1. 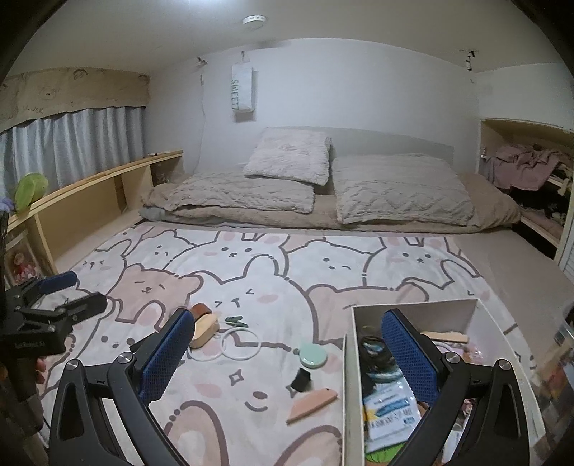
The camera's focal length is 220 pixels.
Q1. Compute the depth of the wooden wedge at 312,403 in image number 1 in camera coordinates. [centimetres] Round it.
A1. It's about 27 cm away.

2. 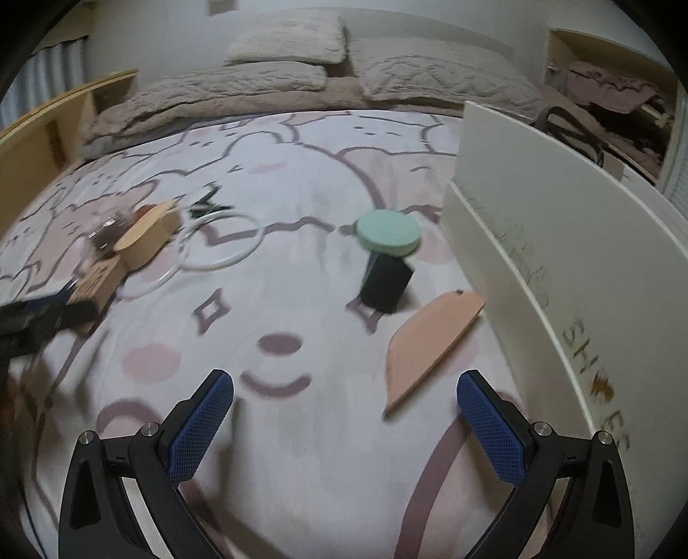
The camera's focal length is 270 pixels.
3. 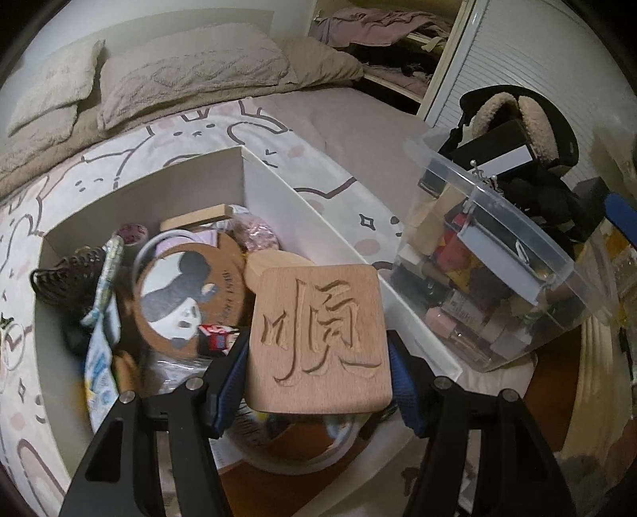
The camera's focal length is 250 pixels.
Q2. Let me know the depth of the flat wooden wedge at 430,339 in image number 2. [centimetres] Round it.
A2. Estimated at 13 cm.

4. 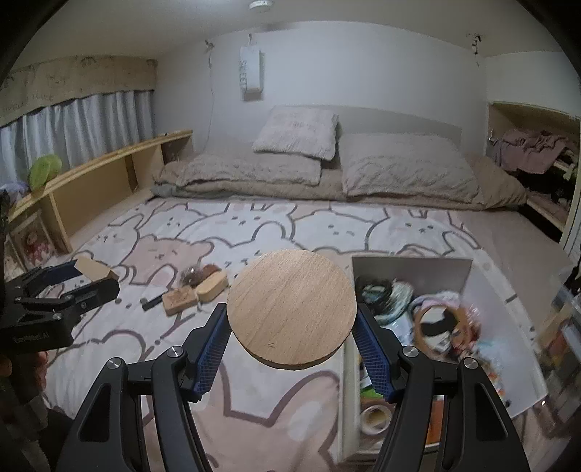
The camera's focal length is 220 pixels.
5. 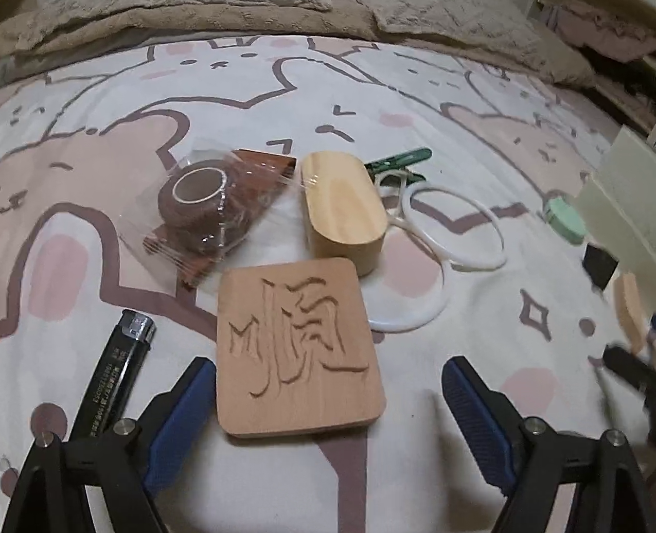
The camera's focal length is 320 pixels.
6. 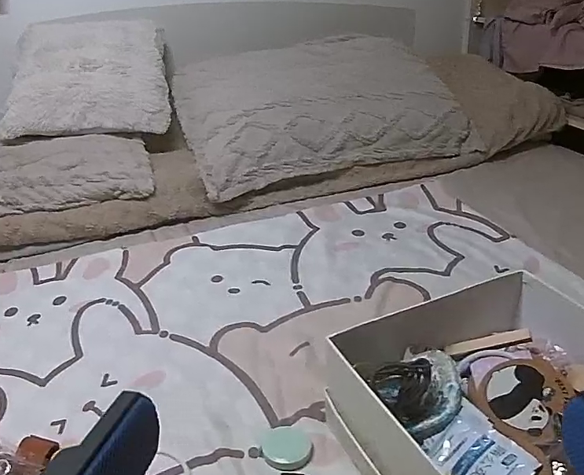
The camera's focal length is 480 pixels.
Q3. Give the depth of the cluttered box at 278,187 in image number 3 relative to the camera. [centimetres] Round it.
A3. 22 cm from the camera.

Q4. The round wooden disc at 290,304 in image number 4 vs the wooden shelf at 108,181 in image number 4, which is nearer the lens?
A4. the round wooden disc

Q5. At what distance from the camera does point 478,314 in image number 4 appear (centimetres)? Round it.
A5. Point 478,314 in image number 4 sits about 29 cm away.

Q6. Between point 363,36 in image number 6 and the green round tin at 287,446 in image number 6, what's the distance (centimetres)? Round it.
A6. Straight line: 116 cm.

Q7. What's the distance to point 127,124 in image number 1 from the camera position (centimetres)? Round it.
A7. Depth: 98 cm.

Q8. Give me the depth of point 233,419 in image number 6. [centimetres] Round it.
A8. Roughly 49 cm from the viewpoint.

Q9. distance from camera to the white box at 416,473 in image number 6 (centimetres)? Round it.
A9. 32 cm or so.

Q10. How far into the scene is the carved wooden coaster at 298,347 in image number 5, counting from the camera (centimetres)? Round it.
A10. It's about 12 cm away.

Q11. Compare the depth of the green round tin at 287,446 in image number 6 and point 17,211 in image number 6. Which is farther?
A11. Looks like point 17,211 in image number 6.

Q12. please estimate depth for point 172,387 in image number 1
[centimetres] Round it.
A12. Estimated at 29 cm.

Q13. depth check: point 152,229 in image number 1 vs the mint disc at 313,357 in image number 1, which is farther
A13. Farther: point 152,229 in image number 1

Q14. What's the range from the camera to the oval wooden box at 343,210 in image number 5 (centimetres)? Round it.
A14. It's 16 cm away.

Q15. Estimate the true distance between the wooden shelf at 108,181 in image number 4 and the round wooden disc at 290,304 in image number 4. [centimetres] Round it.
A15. They're about 132 cm apart.

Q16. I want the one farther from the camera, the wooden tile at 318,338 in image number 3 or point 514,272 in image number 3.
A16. Point 514,272 in image number 3 is the farther one.

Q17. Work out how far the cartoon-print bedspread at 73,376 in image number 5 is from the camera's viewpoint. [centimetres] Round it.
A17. That's 10 cm.

